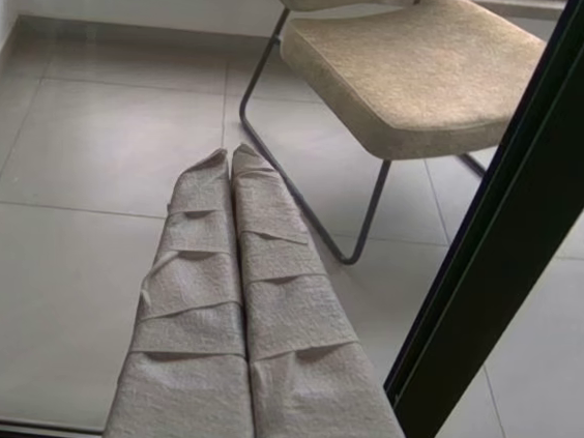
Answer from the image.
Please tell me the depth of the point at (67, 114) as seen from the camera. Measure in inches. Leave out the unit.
72.2

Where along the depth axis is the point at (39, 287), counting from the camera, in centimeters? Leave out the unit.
142.9

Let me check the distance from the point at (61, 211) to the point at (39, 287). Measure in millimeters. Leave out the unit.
238

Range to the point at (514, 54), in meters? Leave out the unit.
1.684

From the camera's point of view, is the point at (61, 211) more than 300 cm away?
no

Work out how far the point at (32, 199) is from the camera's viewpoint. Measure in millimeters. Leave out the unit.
1599

